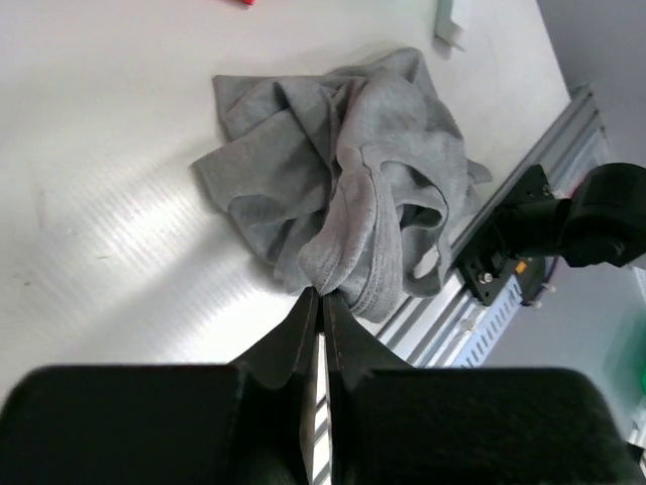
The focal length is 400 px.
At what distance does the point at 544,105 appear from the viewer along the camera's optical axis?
20.72 inches

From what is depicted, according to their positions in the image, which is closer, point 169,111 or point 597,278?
point 169,111

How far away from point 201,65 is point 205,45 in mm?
14

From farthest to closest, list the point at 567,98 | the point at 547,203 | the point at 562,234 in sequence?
1. the point at 567,98
2. the point at 547,203
3. the point at 562,234

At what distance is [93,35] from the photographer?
0.237 m

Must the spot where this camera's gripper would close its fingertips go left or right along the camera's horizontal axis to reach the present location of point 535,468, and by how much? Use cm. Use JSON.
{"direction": "right", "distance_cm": 1.7}

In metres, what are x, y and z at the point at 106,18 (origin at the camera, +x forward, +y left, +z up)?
(0.241, 0.135, 0.141)

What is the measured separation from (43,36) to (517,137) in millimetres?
478

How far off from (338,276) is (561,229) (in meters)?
0.345

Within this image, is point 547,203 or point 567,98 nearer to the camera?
point 547,203

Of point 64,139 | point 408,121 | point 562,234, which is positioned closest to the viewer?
point 64,139

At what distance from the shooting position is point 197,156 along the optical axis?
0.270 m

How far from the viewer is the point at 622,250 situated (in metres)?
0.343

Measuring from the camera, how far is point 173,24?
262mm

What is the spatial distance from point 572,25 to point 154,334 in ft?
2.180

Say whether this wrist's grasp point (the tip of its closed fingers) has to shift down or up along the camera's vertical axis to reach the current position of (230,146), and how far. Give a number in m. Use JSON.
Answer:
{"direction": "up", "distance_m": 0.085}

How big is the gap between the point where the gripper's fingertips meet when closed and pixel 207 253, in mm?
147

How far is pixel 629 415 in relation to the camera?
2.165ft

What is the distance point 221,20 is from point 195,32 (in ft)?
0.076

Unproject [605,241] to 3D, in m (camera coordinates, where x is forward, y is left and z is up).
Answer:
(0.346, -0.247, 0.006)

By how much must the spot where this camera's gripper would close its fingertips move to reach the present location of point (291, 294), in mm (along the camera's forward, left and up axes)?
(154, 25, -18)

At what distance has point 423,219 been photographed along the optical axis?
30.8cm

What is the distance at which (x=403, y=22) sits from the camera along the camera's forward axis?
380 millimetres

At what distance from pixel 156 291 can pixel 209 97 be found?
5.40 inches

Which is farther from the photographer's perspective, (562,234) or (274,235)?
(562,234)

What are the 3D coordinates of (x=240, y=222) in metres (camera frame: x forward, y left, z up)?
(0.259, 0.055, 0.017)

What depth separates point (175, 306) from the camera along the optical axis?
26.0 centimetres
